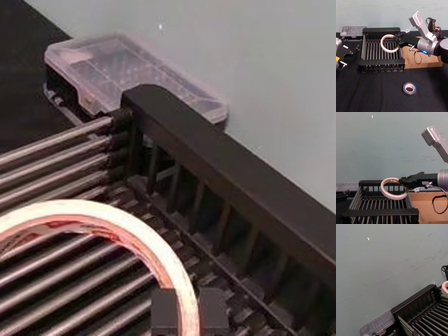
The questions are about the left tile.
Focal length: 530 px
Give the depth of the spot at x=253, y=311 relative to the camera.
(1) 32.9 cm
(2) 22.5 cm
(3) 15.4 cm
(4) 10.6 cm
1
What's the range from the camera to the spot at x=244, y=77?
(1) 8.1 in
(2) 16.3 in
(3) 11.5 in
2
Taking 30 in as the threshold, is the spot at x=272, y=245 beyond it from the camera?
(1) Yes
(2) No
2
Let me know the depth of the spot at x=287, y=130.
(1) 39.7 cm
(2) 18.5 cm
1
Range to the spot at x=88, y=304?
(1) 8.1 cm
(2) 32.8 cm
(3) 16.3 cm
2
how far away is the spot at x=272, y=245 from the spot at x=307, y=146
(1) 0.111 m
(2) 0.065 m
1
